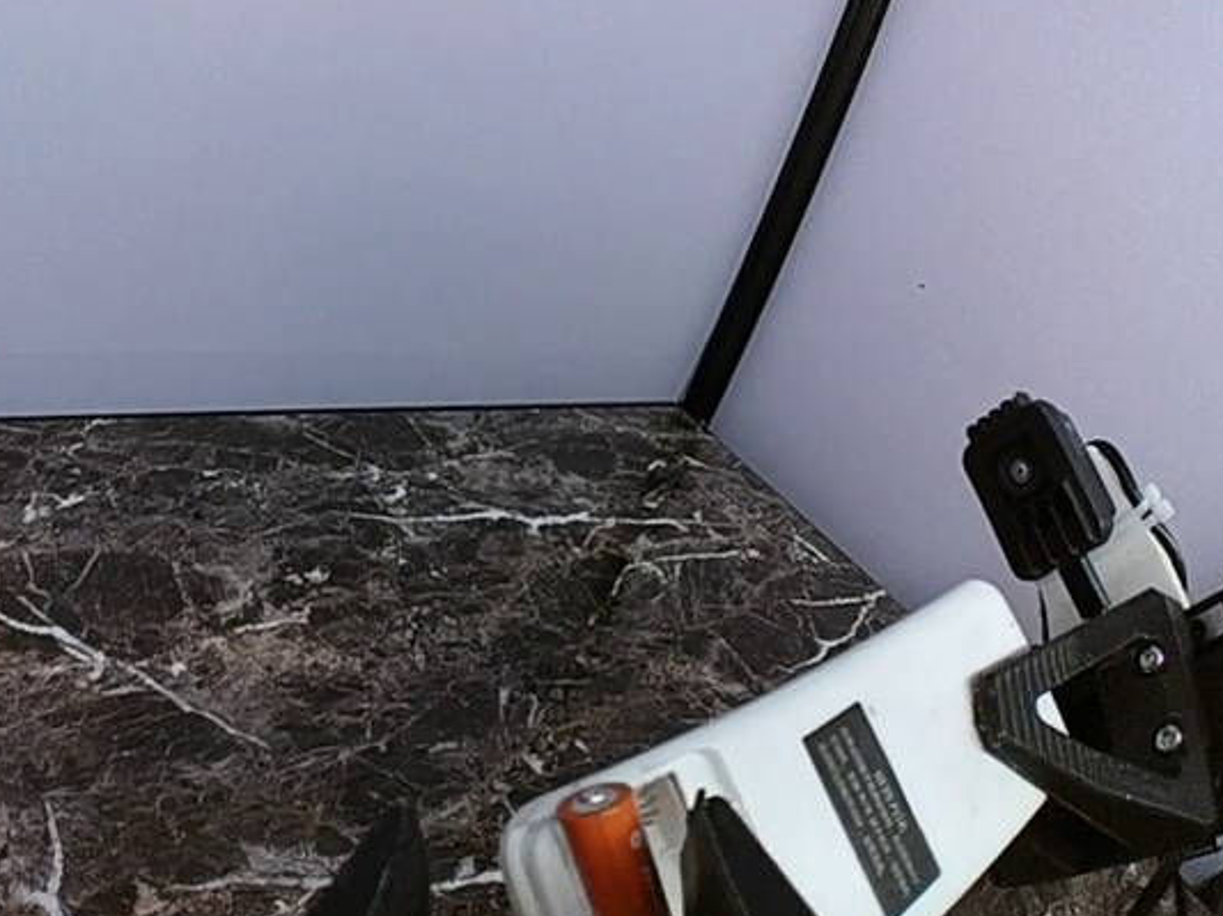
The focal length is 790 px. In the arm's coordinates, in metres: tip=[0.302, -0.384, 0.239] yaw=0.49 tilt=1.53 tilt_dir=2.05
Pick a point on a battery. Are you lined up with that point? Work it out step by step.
Battery: at (600, 816)
Where the gripper would land, going straight down: (557, 835)
Offset right in the picture ≈ 0.003 m
Offset up in the picture ≈ -0.001 m
Picture right, in the arm's axes = (cos(yaw), sin(yaw)) = (cos(0.49), sin(0.49)) = (0.882, 0.471)
Picture up, in the arm's axes = (-sin(yaw), cos(yaw)) = (-0.471, 0.882)
Move = offset right × picture right + offset up × picture up = 0.003 × (0.882, 0.471) + (-0.001) × (-0.471, 0.882) = (0.003, 0.001) m
Goal = tip + move = (0.302, -0.384) + (0.003, 0.001) = (0.305, -0.383) m
Distance to move = √(0.003² + 0.001²) = 0.003 m
Lined up (within 0.02 m)? 0.003 < 0.02, so yes
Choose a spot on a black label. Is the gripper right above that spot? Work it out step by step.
Black label: at (882, 827)
Where the gripper would land, going straight down: (557, 835)
Offset right in the picture ≈ 0.058 m
Offset up in the picture ≈ 0.011 m
Picture right, in the arm's axes = (cos(yaw), sin(yaw)) = (cos(0.49), sin(0.49)) = (0.882, 0.471)
Picture up, in the arm's axes = (-sin(yaw), cos(yaw)) = (-0.471, 0.882)
Move = offset right × picture right + offset up × picture up = 0.058 × (0.882, 0.471) + 0.011 × (-0.471, 0.882) = (0.046, 0.037) m
Goal = tip + move = (0.302, -0.384) + (0.046, 0.037) = (0.348, -0.347) m
Distance to move = √(0.046² + 0.037²) = 0.059 m
Lined up (within 0.02 m)? 0.059 ≥ 0.02, so no
